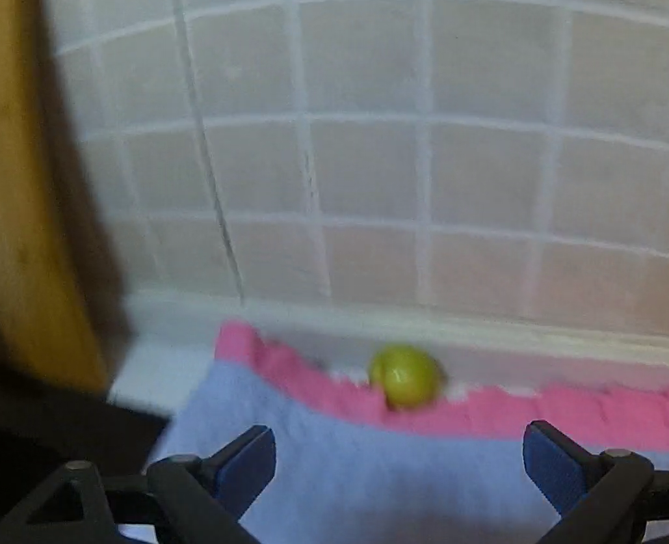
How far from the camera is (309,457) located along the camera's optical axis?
0.921 feet

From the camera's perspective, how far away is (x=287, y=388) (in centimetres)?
31.6

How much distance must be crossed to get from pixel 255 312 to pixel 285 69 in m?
0.190

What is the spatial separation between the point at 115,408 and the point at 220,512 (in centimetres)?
34.2

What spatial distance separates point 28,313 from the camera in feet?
1.190

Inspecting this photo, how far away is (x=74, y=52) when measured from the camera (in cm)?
28.6

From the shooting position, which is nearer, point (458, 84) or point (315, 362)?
point (458, 84)

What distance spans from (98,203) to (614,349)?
410 mm

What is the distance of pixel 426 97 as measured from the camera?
9.82 inches

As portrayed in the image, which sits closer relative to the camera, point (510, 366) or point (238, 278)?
point (510, 366)

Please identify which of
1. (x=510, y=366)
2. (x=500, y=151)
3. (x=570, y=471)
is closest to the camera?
(x=570, y=471)

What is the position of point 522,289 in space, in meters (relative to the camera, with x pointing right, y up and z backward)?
(0.123, -0.010, -0.304)

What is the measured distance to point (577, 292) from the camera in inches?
11.48

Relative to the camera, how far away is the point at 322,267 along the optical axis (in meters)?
0.341

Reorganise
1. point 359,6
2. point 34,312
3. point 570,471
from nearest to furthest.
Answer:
1. point 570,471
2. point 359,6
3. point 34,312

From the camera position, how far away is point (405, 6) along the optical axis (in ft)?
0.729

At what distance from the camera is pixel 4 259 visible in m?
0.341

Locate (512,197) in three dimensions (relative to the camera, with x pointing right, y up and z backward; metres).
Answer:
(0.102, 0.045, -0.268)

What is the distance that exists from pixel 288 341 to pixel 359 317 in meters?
0.059

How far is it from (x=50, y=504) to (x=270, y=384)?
0.239 meters

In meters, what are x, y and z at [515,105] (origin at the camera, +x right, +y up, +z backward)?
(0.093, 0.090, -0.236)

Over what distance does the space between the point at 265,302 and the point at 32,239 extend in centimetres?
19.3

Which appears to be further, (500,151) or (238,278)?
(238,278)
